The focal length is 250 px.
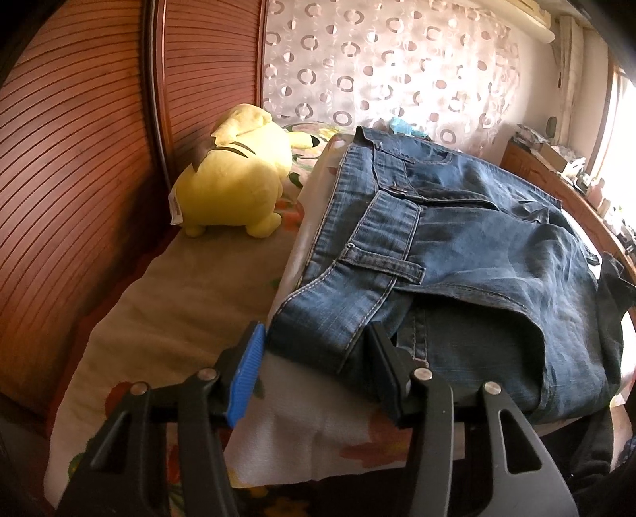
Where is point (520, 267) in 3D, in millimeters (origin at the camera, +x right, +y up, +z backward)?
(164, -3, -144)

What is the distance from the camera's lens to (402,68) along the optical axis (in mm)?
1369

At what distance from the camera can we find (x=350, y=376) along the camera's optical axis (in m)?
0.106

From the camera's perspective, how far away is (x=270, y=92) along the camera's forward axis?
5.476 feet

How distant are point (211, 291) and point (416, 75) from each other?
2.080 meters

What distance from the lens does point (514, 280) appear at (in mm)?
117

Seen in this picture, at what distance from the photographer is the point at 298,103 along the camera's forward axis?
1723 millimetres

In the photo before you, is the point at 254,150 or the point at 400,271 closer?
the point at 400,271

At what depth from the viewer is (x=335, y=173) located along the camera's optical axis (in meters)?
0.256

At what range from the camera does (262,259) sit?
1.545 ft

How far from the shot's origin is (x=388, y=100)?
1596 millimetres

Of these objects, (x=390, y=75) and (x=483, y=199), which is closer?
(x=483, y=199)

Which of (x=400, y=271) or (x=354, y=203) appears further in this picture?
(x=354, y=203)

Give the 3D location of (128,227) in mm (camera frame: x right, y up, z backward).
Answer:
(-455, 89, -465)

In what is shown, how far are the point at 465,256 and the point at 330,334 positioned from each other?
11.8 cm

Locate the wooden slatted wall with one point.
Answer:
(75, 167)

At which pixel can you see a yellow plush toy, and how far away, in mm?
(235, 183), 409 mm

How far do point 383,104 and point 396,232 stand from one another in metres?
2.000

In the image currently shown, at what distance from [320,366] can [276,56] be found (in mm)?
2182
